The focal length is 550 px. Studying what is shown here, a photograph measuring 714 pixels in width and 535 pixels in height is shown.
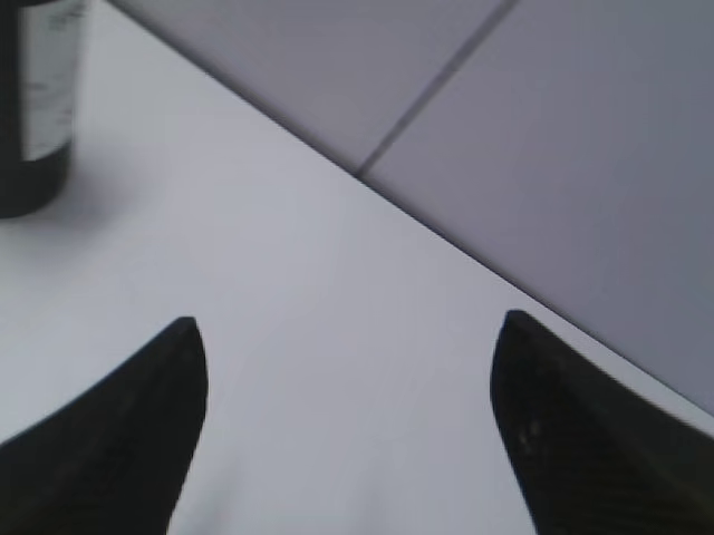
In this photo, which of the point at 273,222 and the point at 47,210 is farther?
the point at 273,222

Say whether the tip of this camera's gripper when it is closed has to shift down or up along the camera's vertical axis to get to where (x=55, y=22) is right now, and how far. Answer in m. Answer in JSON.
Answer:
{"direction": "up", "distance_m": 0.097}

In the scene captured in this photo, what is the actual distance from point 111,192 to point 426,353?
193mm

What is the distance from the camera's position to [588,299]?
37.1 centimetres

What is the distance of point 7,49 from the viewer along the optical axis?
0.569 feet

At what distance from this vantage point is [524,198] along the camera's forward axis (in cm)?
33.2

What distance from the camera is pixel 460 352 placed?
1.078ft

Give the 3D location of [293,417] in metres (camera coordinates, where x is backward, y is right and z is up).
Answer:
(-0.272, -0.032, -0.085)

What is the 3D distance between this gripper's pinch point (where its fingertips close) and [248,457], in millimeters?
162

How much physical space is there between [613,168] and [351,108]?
5.97 inches

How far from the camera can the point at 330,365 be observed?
0.957 feet

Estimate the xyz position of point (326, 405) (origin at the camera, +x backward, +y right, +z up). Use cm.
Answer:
(-28.2, -1.7, -8.1)

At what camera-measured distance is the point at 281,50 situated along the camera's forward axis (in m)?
0.325

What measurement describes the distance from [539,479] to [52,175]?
243 mm

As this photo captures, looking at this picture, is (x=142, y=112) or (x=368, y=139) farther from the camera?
(x=368, y=139)

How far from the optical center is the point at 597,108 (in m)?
0.273

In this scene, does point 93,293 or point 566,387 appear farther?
point 93,293

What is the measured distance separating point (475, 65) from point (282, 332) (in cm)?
17.1

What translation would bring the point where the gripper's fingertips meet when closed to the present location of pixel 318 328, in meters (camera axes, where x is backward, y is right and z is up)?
(-0.177, -0.021, -0.019)

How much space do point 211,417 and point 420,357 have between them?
121mm

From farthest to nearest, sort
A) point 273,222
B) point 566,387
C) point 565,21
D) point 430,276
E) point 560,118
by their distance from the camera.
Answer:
point 430,276 → point 273,222 → point 560,118 → point 565,21 → point 566,387

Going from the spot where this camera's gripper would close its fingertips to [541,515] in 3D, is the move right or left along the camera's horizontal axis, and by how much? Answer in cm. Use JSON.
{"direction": "right", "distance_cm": 3.4}

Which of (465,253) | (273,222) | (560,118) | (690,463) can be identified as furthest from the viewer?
(465,253)

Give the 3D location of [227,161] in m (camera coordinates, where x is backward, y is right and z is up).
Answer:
(-0.319, -0.077, 0.050)

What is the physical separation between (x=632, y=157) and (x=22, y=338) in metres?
0.303

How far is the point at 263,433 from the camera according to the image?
26.4 cm

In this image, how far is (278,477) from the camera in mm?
258
